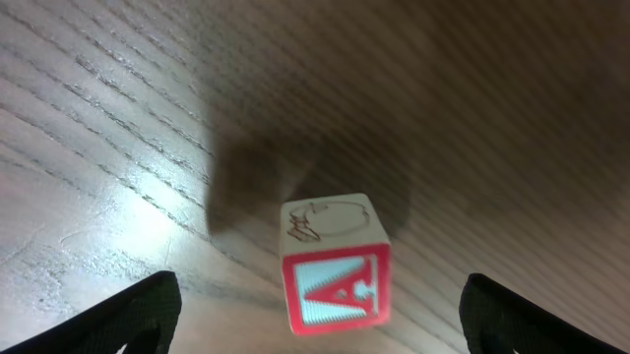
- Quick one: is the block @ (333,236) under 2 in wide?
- Yes
